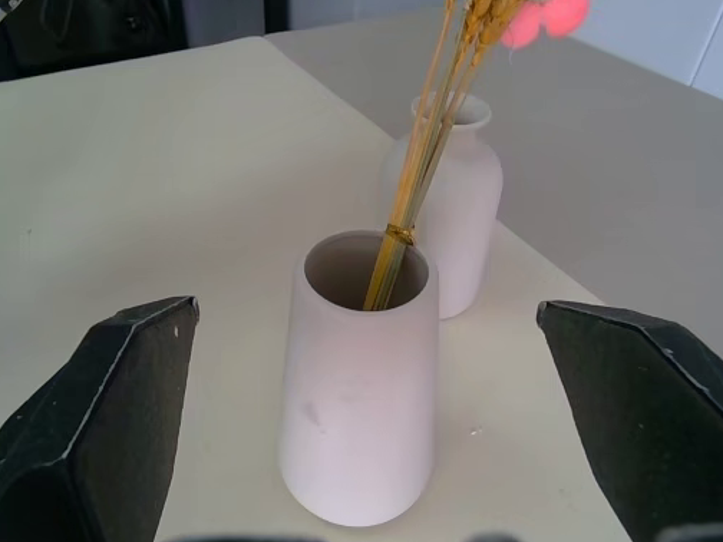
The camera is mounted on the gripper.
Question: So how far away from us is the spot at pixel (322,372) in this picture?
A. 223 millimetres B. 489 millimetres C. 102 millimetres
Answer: A.

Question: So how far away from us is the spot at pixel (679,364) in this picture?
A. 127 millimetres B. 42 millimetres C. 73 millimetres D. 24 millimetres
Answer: C.

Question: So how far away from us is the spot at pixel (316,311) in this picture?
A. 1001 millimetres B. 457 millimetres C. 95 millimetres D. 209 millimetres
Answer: D.

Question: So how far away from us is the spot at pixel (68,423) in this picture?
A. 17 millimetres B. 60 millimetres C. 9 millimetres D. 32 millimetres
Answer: B.

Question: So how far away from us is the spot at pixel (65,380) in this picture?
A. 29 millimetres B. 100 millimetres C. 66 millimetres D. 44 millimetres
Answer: C.

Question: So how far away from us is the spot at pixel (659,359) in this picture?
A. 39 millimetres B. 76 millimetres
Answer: B.

